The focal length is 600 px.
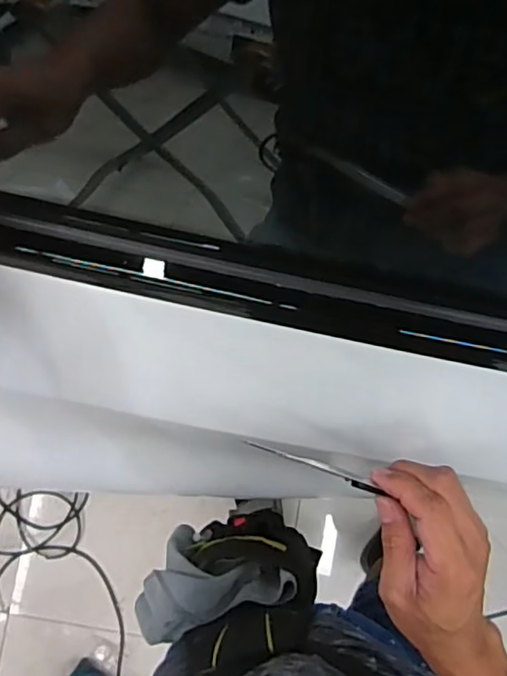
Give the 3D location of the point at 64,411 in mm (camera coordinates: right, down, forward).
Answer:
(-159, 62, 521)

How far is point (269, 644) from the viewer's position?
512mm

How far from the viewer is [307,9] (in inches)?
20.04

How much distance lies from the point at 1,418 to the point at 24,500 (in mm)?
1019

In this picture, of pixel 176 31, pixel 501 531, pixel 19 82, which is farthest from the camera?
pixel 501 531

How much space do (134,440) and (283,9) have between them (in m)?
0.407

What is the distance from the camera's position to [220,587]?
0.588 metres

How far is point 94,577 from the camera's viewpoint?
1406 mm

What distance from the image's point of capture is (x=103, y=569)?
4.606 ft

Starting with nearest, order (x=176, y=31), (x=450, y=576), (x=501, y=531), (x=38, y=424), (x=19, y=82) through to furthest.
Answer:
(x=450, y=576) < (x=19, y=82) < (x=38, y=424) < (x=176, y=31) < (x=501, y=531)

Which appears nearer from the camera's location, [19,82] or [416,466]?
[416,466]

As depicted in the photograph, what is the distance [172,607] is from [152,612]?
2.3 cm

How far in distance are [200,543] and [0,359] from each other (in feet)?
1.005

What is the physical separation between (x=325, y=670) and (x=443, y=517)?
0.197 m

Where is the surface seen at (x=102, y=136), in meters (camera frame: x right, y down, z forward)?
(-0.503, -0.682, 2.044)

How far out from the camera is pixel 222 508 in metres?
1.388

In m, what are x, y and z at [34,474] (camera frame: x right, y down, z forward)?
(-0.199, 0.125, 0.567)

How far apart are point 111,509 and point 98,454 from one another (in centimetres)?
92.4

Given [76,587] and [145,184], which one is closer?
[76,587]

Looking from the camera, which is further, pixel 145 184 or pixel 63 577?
pixel 145 184

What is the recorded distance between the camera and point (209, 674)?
49.2cm

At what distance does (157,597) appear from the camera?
1.965 ft

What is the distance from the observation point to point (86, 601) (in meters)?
1.400
